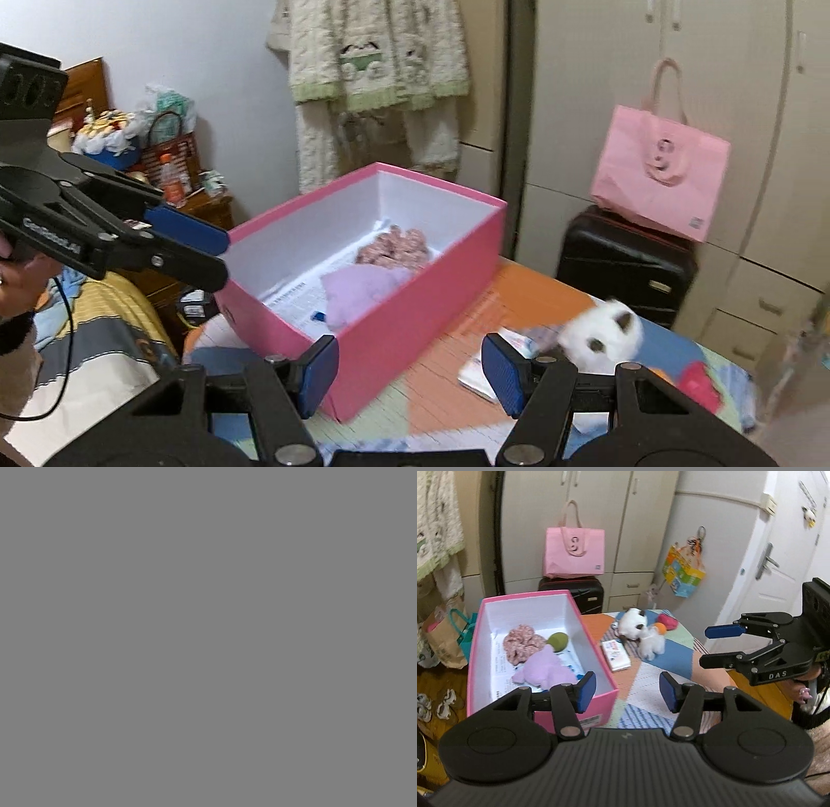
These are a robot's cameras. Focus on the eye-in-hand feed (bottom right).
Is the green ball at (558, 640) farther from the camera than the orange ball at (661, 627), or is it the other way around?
The orange ball.

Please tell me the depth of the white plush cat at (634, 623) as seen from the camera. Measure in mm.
468 millimeters.

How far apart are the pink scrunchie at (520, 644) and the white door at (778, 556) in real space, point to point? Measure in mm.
1255 millimeters.

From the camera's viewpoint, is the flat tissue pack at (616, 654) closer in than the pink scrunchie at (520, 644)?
Nope.

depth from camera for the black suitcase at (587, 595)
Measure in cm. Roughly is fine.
98 centimeters.

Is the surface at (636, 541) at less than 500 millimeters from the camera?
Nope.

